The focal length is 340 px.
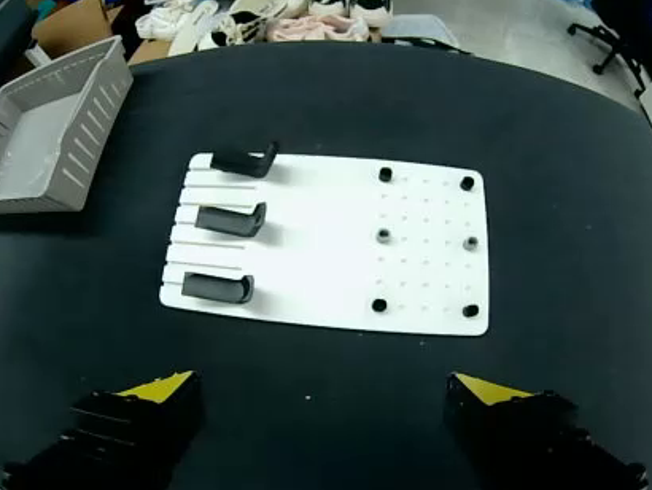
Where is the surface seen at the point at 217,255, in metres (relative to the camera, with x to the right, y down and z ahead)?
(-0.099, 0.009, 0.295)

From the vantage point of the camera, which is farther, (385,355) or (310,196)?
(310,196)

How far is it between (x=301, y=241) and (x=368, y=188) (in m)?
0.08

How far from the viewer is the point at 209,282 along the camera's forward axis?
0.26 m

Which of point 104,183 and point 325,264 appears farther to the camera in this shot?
point 104,183

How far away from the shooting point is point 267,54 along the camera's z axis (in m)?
0.38

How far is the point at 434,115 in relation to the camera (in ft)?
1.11

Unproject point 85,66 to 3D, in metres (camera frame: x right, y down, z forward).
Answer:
(-0.362, -0.274, 0.356)

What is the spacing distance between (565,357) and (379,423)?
19.5 cm

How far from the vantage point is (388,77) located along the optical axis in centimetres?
35.9

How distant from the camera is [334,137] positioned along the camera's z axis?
0.34 meters

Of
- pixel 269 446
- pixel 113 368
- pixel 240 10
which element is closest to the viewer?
pixel 269 446

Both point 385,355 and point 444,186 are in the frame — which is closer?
point 385,355

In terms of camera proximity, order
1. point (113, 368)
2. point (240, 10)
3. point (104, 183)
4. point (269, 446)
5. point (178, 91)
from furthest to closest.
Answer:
point (240, 10), point (178, 91), point (104, 183), point (113, 368), point (269, 446)

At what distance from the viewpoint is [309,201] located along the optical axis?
0.999 feet

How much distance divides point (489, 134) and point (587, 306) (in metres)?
0.22

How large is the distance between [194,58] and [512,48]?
1763mm

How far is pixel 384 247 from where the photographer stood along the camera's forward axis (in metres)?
0.29

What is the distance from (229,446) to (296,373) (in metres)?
0.10

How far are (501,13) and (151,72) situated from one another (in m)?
2.11

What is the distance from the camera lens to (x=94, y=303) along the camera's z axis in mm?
296

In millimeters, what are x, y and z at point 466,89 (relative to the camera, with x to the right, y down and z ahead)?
(170, -189, 350)

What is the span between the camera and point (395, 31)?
1.35 metres
